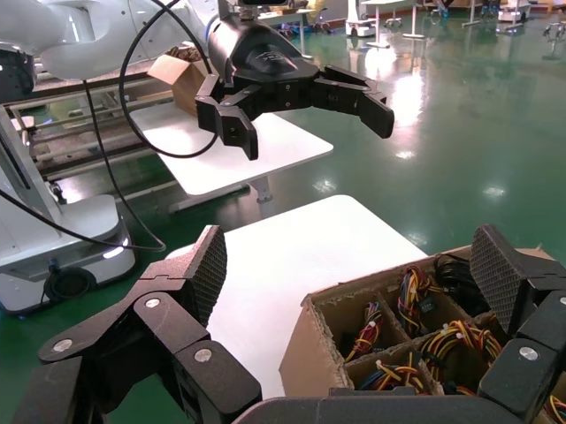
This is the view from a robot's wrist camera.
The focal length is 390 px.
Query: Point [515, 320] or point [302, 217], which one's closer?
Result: Point [515, 320].
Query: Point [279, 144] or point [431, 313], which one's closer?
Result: Point [431, 313].
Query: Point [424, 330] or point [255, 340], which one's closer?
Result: Point [424, 330].
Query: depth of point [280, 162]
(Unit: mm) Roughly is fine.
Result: About 1440 millimetres.
